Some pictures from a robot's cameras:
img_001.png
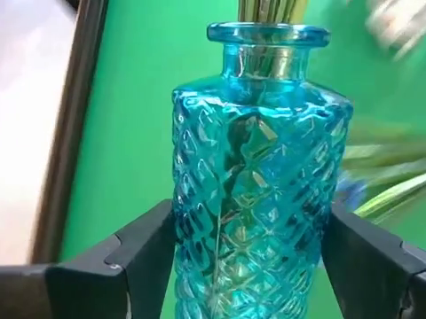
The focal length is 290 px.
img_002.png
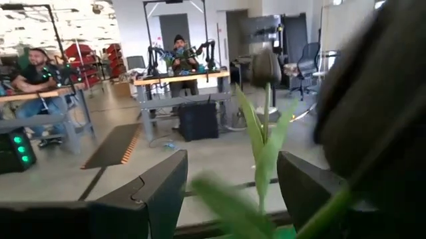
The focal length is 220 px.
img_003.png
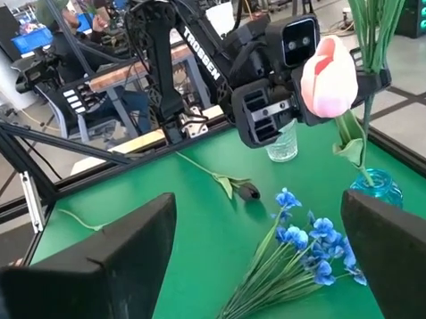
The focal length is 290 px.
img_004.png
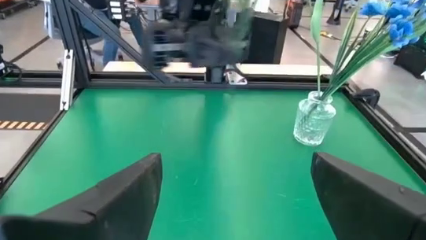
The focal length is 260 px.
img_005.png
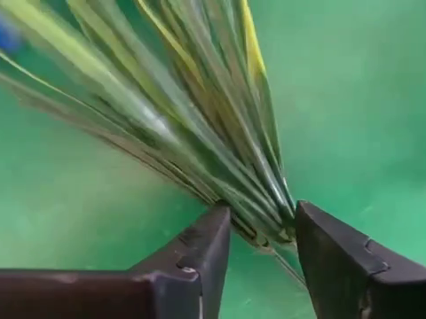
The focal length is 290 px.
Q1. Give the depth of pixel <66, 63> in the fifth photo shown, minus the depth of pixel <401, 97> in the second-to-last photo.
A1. -2514 millimeters.

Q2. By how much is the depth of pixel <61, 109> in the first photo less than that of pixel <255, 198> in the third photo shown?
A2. 219 millimeters.

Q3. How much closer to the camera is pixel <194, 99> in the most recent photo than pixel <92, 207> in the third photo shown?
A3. 605 millimeters.

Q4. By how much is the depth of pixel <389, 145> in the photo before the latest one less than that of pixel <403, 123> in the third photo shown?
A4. 1367 millimeters.

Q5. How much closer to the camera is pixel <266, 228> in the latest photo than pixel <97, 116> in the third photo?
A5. 2263 millimeters.

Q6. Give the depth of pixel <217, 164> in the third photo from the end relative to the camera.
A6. 674 millimeters.

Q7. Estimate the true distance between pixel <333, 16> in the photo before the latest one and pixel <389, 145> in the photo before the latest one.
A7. 4920 millimeters.

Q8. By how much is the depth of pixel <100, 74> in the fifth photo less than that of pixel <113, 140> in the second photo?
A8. 3188 millimeters.

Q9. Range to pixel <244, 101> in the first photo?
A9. 71 millimeters.

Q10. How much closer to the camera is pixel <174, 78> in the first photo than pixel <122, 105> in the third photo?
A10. 1861 millimeters.

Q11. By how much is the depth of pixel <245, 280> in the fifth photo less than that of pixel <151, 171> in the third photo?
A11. 642 millimeters.

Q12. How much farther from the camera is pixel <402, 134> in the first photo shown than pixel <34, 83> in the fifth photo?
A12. 147 millimeters.

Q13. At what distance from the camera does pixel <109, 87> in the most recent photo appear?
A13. 102 millimeters.

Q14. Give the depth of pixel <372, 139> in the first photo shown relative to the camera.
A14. 257 millimeters.

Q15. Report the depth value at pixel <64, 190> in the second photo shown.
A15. 2109 millimeters.

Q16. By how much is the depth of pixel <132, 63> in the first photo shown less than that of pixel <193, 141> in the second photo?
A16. 2697 millimeters.

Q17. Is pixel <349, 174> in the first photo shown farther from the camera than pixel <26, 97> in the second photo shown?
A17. Nope.

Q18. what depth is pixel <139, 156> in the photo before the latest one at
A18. 492 millimeters.

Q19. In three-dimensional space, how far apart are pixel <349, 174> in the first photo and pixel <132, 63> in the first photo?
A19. 244 millimeters.

